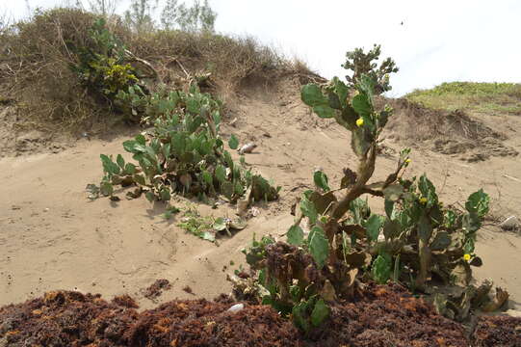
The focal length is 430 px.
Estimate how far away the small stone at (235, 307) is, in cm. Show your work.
Edge pixels: (228, 311), (244, 304)
True size ~ 9.1 cm
Size in the image = sqrt((244 - 228)**2 + (311 - 304)**2) = 17 px
Depth = focal length * true size / size in the image = 430 * 9.1 / 17 = 230.2 cm
